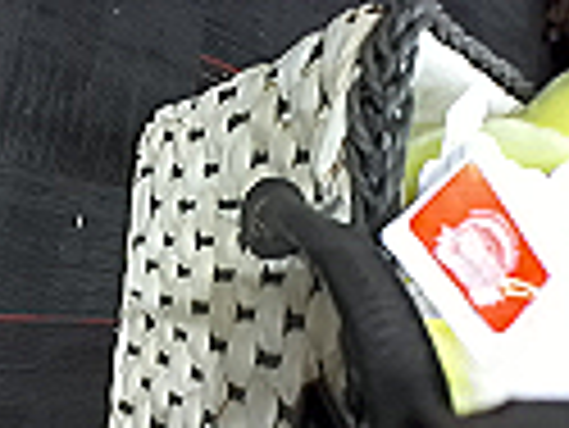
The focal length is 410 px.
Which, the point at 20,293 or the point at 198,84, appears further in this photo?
the point at 198,84

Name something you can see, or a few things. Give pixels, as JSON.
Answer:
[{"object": "speckled woven basket", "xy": [225, 284]}]

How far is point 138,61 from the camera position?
627 millimetres

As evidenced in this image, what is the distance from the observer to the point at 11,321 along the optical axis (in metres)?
0.496

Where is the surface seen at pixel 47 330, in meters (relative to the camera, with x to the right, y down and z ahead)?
(-0.312, 0.153, 0.522)

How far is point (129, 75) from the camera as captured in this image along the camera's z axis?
0.617 m

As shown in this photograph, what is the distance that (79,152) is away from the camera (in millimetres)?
562

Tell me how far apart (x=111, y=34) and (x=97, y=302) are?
15.53 inches

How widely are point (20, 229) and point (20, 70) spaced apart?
207 mm

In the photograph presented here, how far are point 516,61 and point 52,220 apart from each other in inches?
62.16

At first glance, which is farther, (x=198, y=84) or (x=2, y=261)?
(x=198, y=84)

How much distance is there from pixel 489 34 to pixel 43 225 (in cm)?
141.4

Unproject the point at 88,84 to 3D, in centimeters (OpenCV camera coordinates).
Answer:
(-27.9, -18.5, 57.7)

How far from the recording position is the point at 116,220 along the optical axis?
1.934 feet

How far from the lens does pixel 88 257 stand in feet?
1.844

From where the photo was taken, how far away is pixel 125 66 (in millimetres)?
613

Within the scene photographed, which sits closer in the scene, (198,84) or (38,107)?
(38,107)

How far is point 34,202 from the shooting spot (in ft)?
1.713
